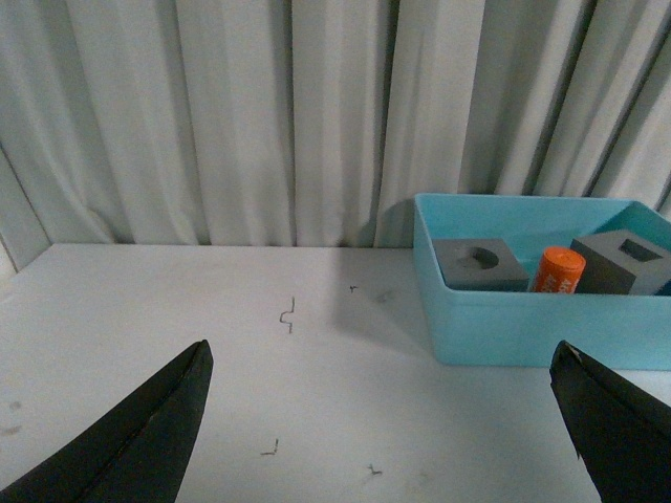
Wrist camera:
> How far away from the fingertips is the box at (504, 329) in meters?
0.353
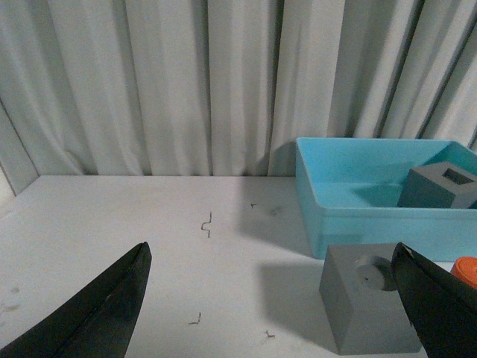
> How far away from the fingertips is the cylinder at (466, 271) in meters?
0.335
